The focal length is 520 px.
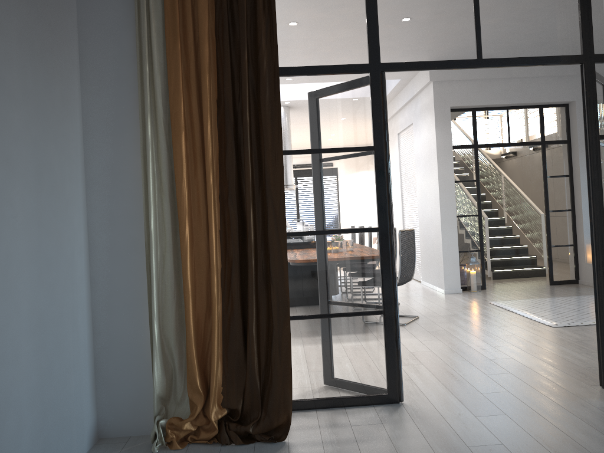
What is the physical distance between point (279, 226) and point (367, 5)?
155 cm

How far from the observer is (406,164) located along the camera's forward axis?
9446 mm

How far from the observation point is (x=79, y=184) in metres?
2.92

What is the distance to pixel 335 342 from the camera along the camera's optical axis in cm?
328

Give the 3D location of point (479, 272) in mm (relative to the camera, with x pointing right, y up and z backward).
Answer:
(2561, -867, -7554)

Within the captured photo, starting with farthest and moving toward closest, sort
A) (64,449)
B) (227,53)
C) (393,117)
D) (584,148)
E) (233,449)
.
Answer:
(393,117) → (584,148) → (227,53) → (233,449) → (64,449)

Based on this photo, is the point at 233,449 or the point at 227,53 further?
the point at 227,53

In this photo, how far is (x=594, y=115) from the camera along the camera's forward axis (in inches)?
133

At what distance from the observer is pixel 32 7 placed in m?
2.45

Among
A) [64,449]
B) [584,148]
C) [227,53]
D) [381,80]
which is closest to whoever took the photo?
[64,449]

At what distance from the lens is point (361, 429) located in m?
2.92

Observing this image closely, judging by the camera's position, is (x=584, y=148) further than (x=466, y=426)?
Yes

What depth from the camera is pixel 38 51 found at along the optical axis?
2495mm

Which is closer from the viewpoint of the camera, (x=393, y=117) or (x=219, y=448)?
(x=219, y=448)

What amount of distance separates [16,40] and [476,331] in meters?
4.50

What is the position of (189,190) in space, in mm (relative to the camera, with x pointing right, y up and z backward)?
(-637, 124, -2949)

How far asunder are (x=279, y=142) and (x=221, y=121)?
368 mm

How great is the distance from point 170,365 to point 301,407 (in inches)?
34.2

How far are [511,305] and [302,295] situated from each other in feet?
12.9

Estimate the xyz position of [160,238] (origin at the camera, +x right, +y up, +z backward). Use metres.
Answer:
(-0.80, -0.15, -2.96)

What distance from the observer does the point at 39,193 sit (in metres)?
2.43

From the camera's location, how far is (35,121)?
2425mm

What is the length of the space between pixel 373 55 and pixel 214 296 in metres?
1.79
